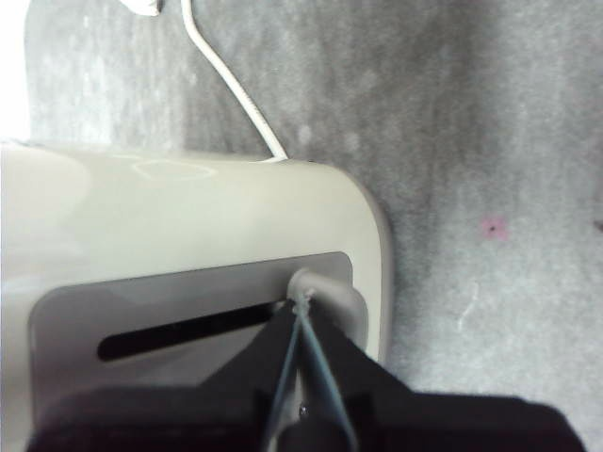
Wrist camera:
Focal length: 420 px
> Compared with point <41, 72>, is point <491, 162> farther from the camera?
No
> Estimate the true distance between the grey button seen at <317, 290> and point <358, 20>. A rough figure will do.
0.15 meters
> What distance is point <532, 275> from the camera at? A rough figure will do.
0.16 meters
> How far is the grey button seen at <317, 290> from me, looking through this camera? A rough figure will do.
0.14 meters
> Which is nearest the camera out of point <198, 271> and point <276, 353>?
Point <276, 353>
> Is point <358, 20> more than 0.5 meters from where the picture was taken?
No
